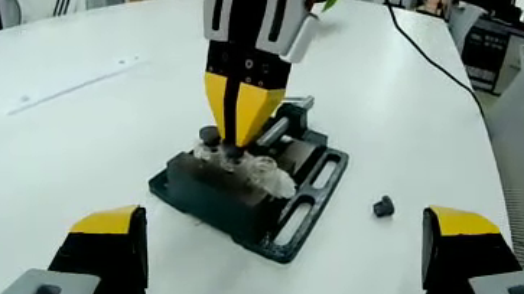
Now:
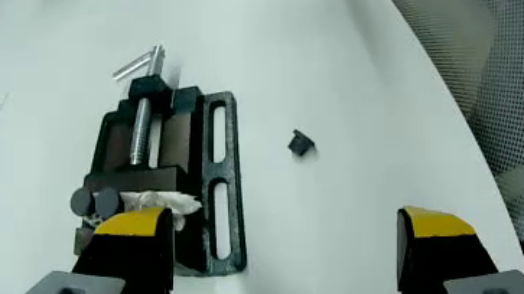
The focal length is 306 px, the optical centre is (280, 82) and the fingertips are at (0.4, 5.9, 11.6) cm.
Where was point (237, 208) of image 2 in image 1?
[312, 219]
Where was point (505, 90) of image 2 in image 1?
out of view
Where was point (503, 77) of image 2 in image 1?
out of view
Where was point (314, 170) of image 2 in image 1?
[385, 231]
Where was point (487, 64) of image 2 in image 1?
out of view
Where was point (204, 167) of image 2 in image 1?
[303, 184]
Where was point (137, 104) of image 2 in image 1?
[280, 118]
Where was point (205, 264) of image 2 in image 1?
[261, 240]
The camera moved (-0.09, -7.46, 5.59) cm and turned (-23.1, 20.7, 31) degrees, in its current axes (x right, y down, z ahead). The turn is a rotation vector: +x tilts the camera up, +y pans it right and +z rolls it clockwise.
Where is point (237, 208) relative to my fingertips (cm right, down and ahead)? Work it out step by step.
Same point in image 1: (312, 219)
Lens distortion: noticeable, but triangulation still works here
Corrected for the turn = (312, 219) rotated by (23.1, -20.7, -31) degrees = (235, 88)
Shift in y = 88 − 208 = -120 px
Pixels from centre = 88 − 82 = 6 px
Depth = (focal length × move down − pixels from centre × move ahead) ÷ shift = (306 × (-7.46) − 6 × 5.59) ÷ (-120) = (-2282.76 − 33.54) ÷ (-120) = -2316.3 ÷ (-120) = 19.3 cm
Right of the camera ≈ -2.9 cm
Down from the camera ≈ 8.5 cm
From the fingertips = (right, down, depth) − fingertips = (-2.9, 8.5, 19.3) − (0.4, 5.9, 11.6) = (-3.3, 2.6, 7.7) cm
Is that point where the fingertips would close? no
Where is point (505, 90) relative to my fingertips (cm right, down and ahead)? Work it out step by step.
Same point in image 1: out of view, so can't triangulate
Estimated depth ≈ 20.7 cm
Right of the camera ≈ 19.0 cm
Down from the camera ≈ 0.6 cm
From the fingertips = (right, down, depth) − fingertips = (19.0, 0.6, 20.7) − (0.4, 5.9, 11.6) = (18.6, -5.3, 9.1) cm
Is that point where the fingertips would close? no
